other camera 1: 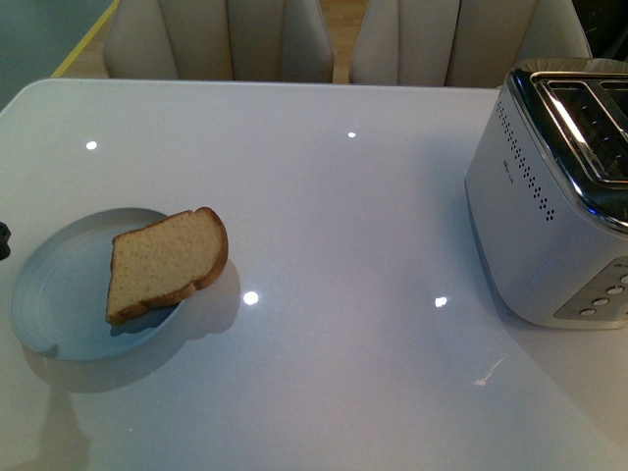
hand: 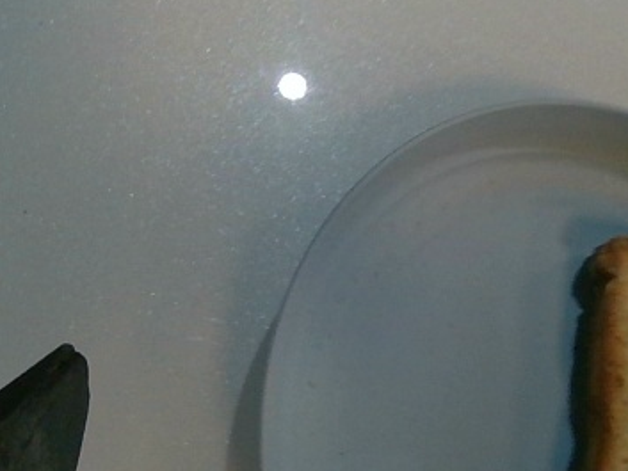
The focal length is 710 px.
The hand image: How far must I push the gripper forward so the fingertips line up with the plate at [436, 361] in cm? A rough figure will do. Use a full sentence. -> Depth-wise, along the approach, the plate at [436, 361] lies in front of the fingers by 9cm.
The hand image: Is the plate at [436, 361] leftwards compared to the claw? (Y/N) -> N
